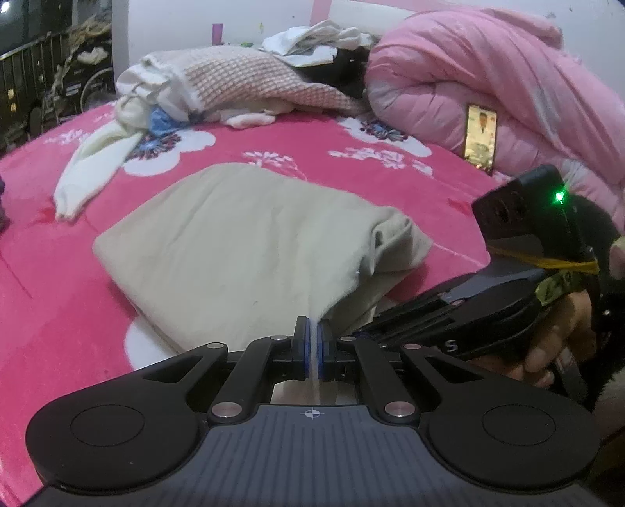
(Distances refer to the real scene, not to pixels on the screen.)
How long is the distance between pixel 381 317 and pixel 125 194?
0.361 m

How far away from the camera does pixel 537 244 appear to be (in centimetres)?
12.0

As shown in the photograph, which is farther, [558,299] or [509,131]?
[509,131]

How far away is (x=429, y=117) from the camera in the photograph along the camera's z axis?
0.533 meters

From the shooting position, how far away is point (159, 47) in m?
1.273

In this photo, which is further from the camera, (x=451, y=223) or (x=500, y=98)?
(x=500, y=98)

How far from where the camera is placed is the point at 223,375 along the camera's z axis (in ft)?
0.287

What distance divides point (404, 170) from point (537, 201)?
35.7cm

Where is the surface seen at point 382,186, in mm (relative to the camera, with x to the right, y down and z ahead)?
(96, -100, 399)

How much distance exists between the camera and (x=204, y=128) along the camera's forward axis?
20.22 inches

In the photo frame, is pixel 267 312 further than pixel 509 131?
No

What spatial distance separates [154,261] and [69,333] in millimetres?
116

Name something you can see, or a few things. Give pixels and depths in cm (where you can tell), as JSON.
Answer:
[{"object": "pink bed", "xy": [59, 312]}, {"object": "tan garment", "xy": [250, 250], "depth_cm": 22.7}]

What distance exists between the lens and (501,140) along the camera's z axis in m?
0.499

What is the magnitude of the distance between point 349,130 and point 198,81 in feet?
1.052

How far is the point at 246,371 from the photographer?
0.079 m

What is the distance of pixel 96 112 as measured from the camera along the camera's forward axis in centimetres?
59.6

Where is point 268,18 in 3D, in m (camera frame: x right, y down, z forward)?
(-0.291, -1.524, 1.395)
